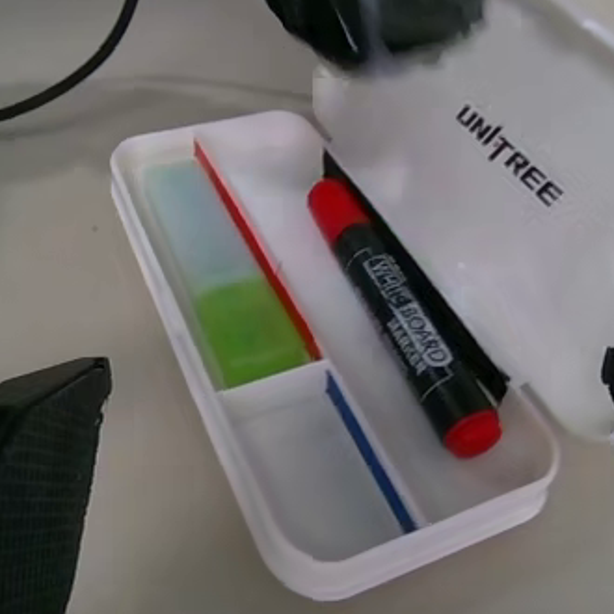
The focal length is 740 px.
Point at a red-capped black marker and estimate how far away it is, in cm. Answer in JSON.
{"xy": [464, 417], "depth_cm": 19.0}
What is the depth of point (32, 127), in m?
0.307
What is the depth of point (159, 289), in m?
0.227
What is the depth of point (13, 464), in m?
0.071
